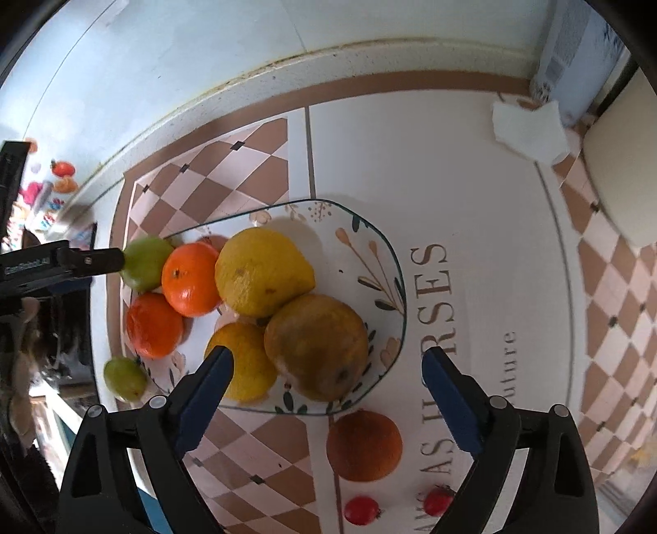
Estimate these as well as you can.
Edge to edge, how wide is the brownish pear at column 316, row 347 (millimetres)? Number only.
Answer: 52
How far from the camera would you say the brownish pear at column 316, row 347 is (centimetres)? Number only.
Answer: 12.3
